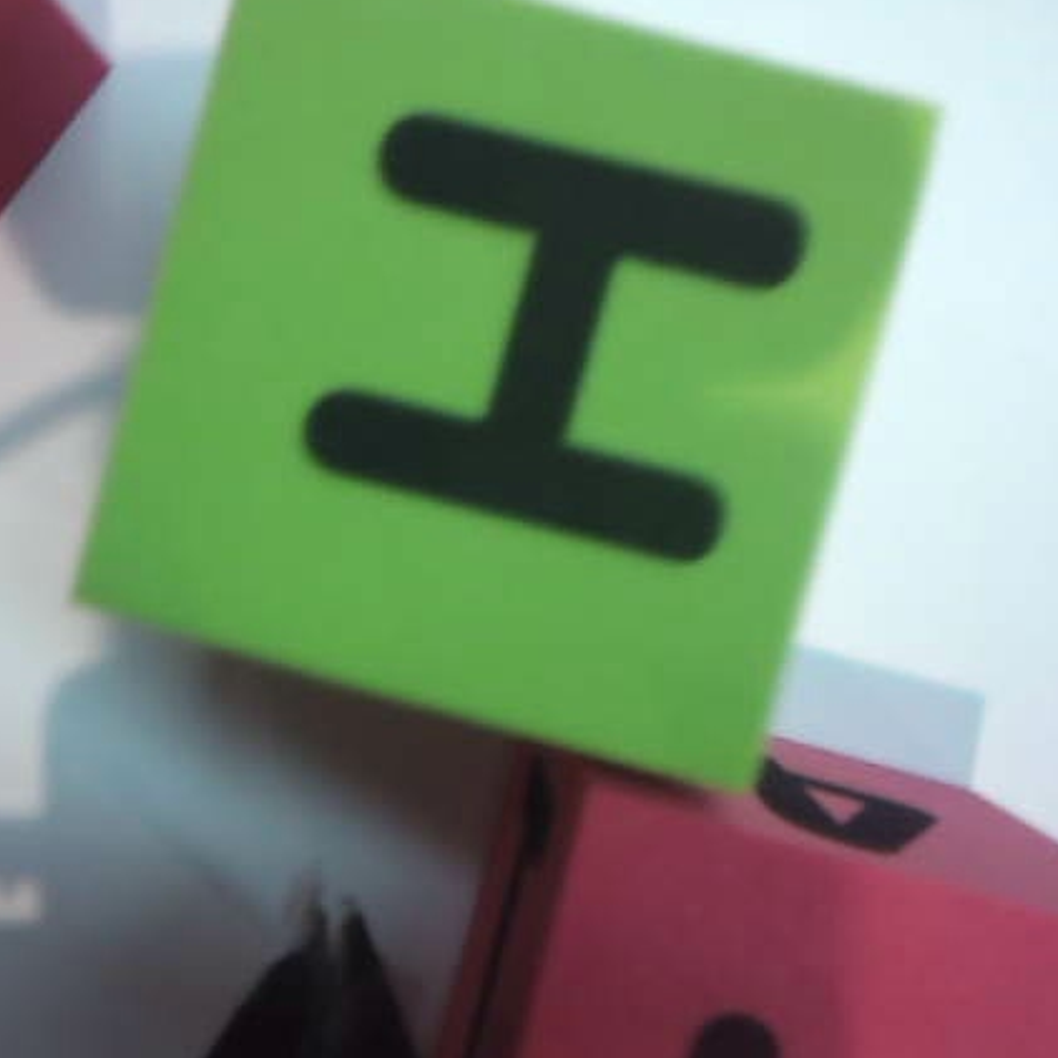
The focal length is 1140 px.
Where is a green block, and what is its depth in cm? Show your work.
Pixel: (526, 282)
Opposite edges: (410, 701), (597, 20)
Span in the image = sqrt((597 - 410)**2 + (701 - 20)**2) = 706 px
Actual span ~ 5.0 cm
Depth = focal length * actual span / span in the image = 1140 * 5.0 / 706 = 8.1 cm
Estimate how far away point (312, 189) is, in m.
0.081
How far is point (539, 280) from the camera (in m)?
0.080
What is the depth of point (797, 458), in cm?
8.0
